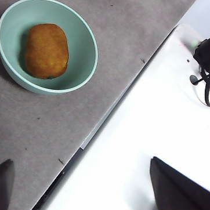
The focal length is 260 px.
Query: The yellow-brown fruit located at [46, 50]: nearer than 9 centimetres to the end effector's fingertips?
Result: no
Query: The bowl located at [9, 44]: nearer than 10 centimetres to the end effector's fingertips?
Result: no
